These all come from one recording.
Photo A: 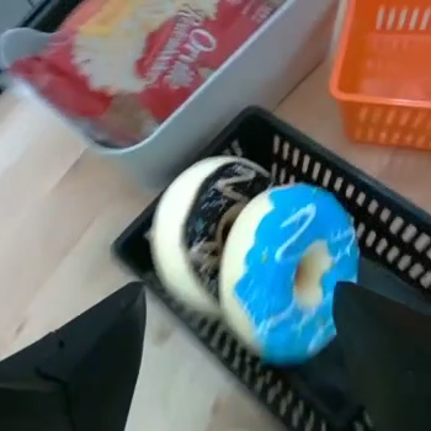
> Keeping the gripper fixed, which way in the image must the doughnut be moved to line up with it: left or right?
left
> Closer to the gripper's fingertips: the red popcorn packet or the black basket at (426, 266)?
black basket
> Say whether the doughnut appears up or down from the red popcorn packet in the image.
down
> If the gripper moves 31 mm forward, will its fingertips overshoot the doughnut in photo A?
Nope.
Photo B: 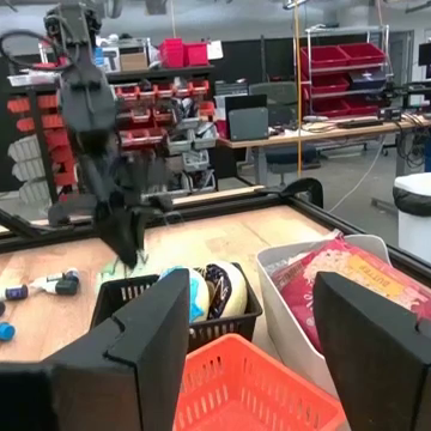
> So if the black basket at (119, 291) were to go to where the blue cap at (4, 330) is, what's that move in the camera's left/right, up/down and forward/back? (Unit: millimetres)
left by 126 / down by 44 / forward by 5
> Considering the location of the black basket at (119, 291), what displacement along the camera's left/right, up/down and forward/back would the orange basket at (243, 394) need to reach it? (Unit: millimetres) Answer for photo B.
left by 123 / up by 57 / forward by 116
